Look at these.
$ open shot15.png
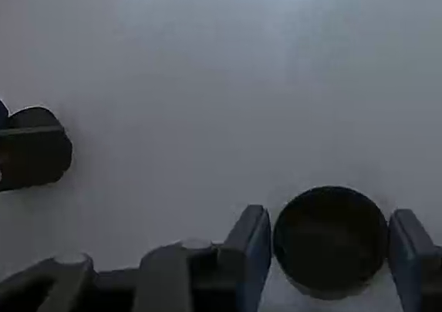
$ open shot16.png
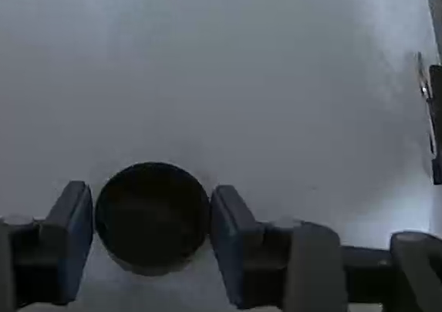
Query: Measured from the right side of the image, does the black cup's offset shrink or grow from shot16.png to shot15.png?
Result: shrink
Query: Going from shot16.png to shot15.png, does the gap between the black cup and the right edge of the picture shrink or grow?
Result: shrink
